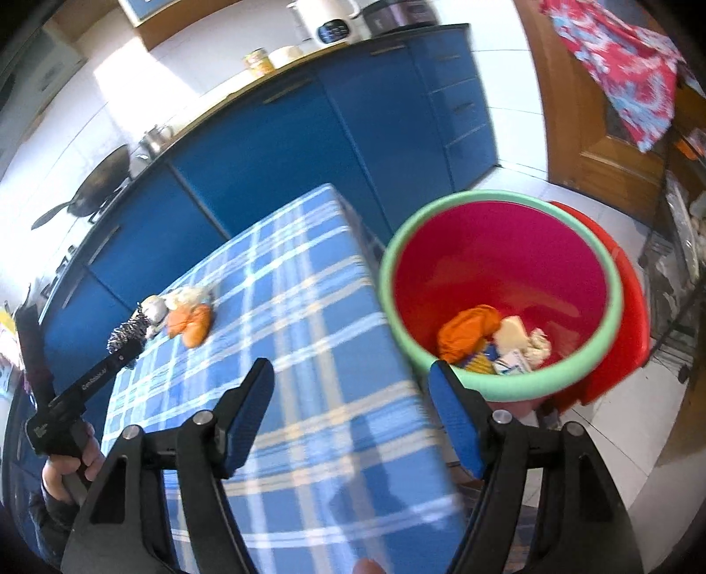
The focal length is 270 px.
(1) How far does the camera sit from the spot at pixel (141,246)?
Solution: Around 0.568 m
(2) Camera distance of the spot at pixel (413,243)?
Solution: Around 0.303 m
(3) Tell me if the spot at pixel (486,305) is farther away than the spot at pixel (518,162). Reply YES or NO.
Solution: NO
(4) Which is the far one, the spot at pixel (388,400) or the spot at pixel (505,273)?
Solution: The spot at pixel (505,273)
